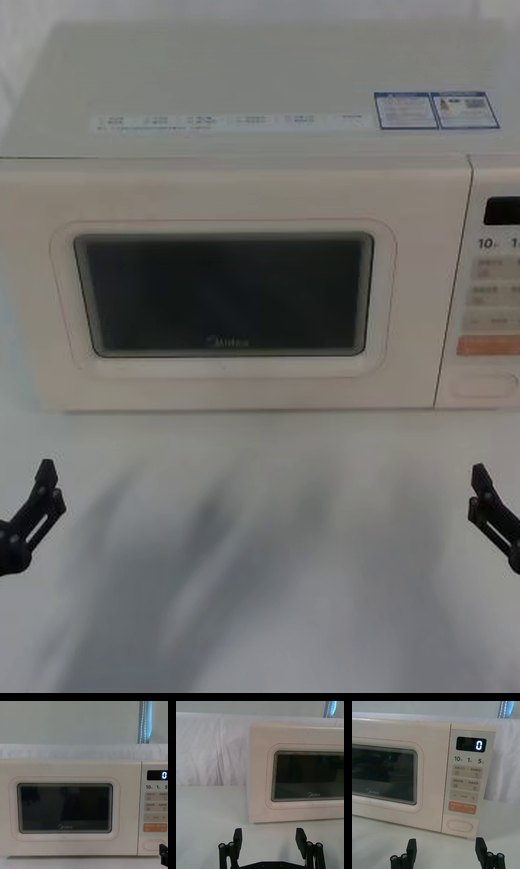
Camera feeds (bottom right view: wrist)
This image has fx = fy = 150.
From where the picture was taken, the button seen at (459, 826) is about 332 mm away.
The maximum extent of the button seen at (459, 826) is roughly 56 mm.
